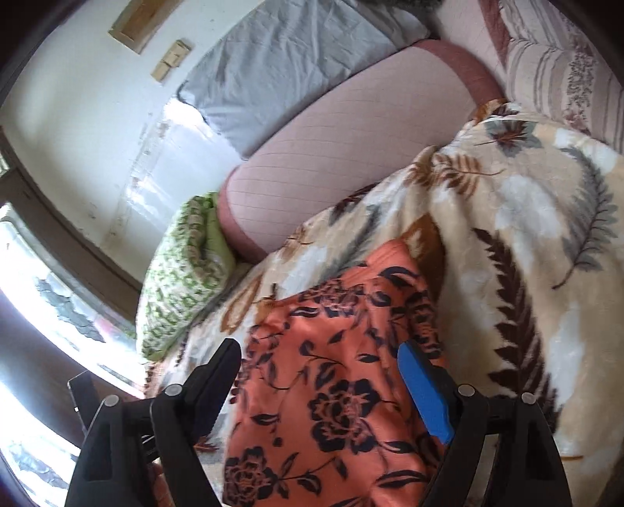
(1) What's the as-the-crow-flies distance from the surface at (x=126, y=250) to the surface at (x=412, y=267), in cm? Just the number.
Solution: 144.5
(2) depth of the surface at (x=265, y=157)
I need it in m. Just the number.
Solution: 0.522
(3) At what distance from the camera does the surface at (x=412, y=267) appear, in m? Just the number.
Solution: 0.211
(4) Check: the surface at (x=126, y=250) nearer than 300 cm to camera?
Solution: Yes.
